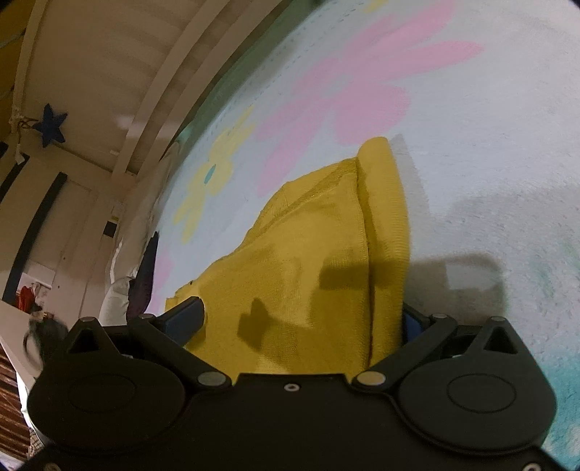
<question>How far is the point at (417,187) from me, looking through this camera in cm?</question>
<answer>14.5 cm</answer>
<question>How far is the bedsheet at (489,145) from me, looking through this camera in cm?</question>
<answer>11.4 cm</answer>
<question>How far is the point at (280,80) from me, looking through this camera in cm?</question>
<answer>38.8 cm</answer>
<question>How far is the point at (366,108) from me, looking through this camera in cm?</question>
<answer>20.6 cm</answer>
